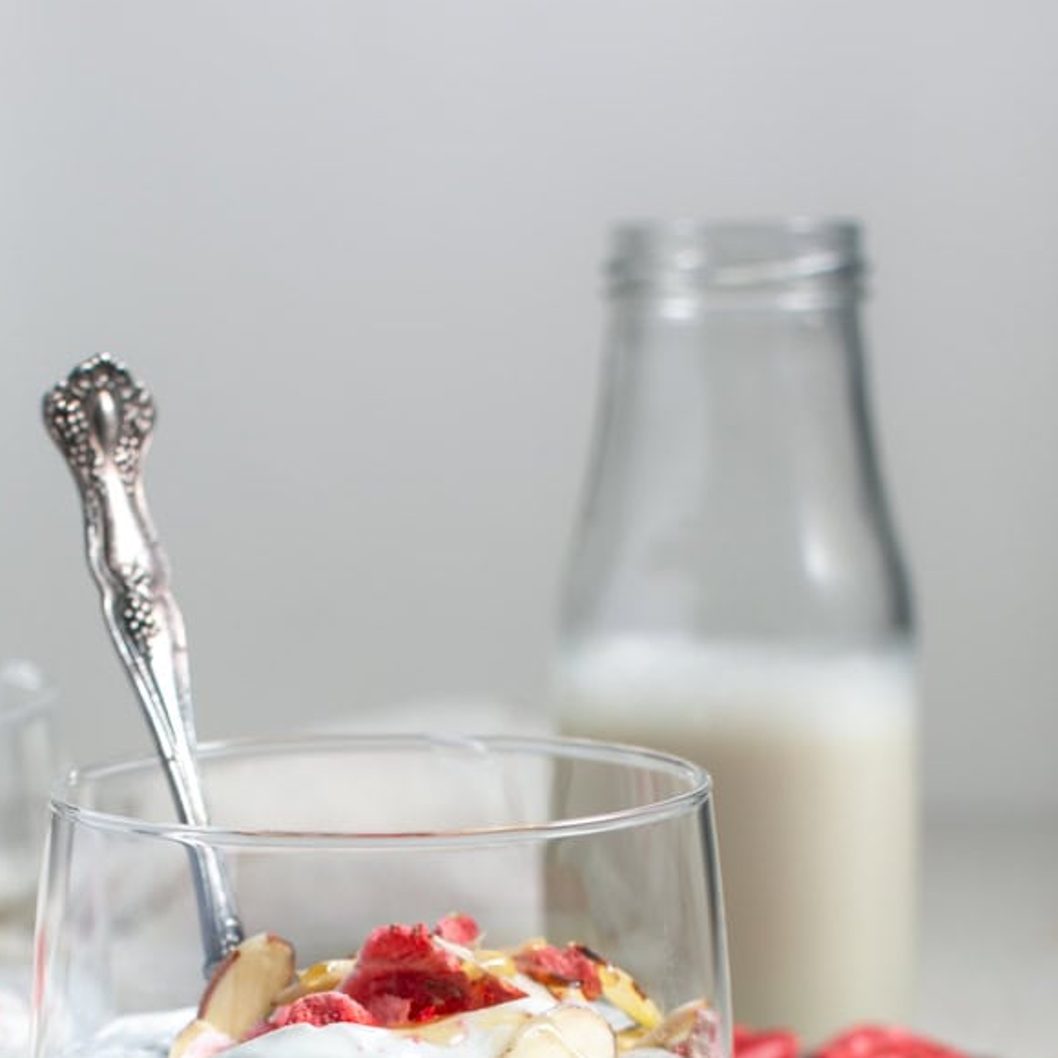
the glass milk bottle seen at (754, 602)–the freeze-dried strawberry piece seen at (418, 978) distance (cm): 22.1
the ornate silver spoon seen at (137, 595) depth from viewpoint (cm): 52.7
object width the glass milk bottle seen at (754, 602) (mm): 58
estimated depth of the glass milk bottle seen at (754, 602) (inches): 27.0
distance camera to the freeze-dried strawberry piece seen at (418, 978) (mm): 483
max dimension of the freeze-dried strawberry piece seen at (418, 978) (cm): 2.0
